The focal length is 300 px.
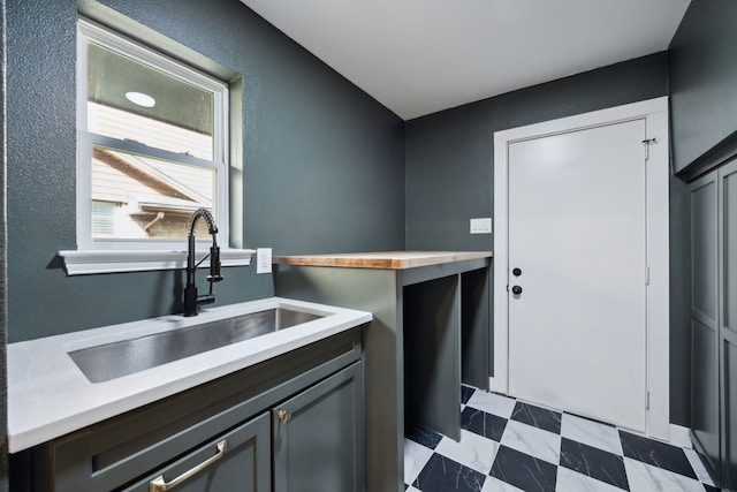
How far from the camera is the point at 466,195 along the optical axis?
241 centimetres

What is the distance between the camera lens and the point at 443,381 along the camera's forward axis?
5.83 feet

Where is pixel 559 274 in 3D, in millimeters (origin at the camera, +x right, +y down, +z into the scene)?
(1294, 195, 2055)

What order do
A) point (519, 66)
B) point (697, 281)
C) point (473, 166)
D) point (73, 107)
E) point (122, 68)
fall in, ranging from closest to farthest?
point (73, 107) → point (122, 68) → point (697, 281) → point (519, 66) → point (473, 166)

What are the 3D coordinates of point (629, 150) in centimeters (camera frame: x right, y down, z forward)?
(159, -58, 184)

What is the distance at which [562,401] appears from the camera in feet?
6.71

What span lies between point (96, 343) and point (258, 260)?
0.70 meters

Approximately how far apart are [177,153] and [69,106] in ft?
1.26

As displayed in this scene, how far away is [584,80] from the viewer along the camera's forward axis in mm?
1984

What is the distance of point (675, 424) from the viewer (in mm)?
1718

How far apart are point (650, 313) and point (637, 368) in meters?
0.34

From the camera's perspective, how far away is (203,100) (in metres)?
1.51

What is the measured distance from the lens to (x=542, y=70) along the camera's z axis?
1.97 m

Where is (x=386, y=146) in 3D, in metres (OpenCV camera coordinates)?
(0.15, -0.83, 2.53)

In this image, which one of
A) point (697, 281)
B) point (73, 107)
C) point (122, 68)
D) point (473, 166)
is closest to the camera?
point (73, 107)

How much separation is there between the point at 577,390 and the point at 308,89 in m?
2.59

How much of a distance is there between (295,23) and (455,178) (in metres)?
1.53

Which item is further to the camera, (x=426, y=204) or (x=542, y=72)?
(x=426, y=204)

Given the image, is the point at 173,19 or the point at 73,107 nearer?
the point at 73,107

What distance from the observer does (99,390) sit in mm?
609

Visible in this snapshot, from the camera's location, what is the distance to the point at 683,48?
150 centimetres

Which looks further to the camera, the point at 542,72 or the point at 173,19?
the point at 542,72

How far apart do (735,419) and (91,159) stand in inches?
106
